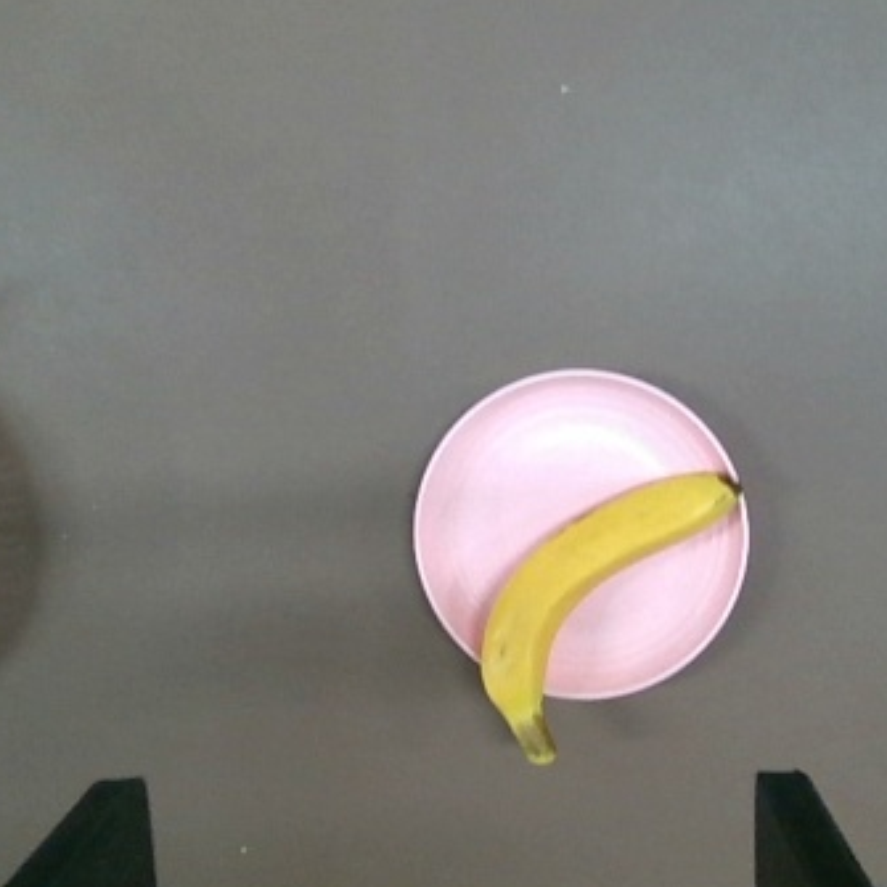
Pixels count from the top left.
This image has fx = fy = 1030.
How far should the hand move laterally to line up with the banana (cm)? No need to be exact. 8 cm right.
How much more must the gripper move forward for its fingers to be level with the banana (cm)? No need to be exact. Roughly 42 cm.
